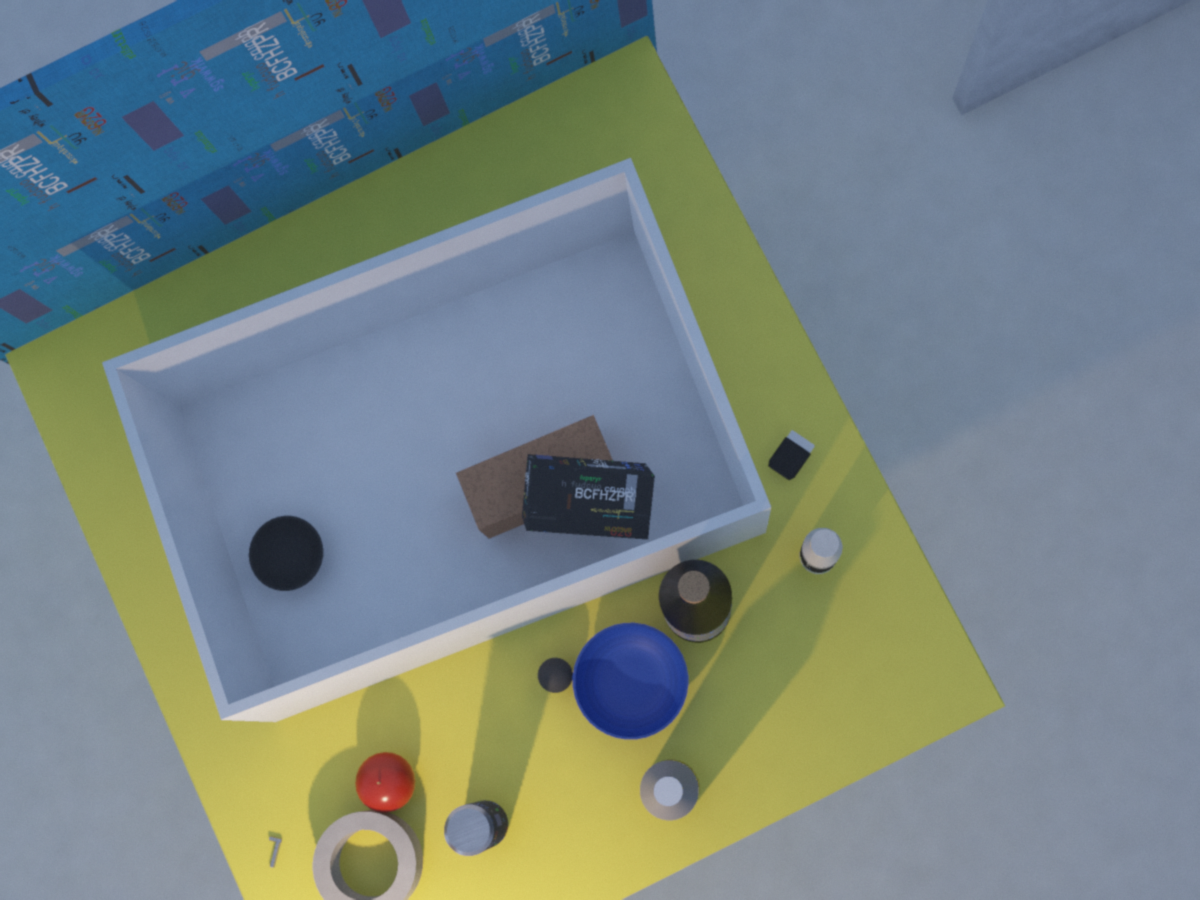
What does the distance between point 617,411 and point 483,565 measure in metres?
0.236

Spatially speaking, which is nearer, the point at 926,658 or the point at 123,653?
the point at 926,658

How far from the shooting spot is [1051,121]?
2857 mm

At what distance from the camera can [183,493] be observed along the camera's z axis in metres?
1.909

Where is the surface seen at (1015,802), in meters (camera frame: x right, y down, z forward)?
(0.644, 0.547, 2.683)

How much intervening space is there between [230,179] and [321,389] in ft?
0.889

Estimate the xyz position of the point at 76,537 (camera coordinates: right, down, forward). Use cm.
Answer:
(-86.4, 14.4, 285.5)

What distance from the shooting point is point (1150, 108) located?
2849 mm

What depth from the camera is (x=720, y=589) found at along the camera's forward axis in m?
1.755

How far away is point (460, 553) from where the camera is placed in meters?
1.991

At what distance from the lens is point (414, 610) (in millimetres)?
1984

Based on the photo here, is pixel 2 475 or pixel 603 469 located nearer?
pixel 603 469

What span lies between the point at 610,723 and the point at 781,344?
0.478 m

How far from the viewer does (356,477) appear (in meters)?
2.015

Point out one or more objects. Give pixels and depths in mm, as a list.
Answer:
- box (587, 497): 1830 mm

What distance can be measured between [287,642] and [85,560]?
3.243 feet

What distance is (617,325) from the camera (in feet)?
6.637
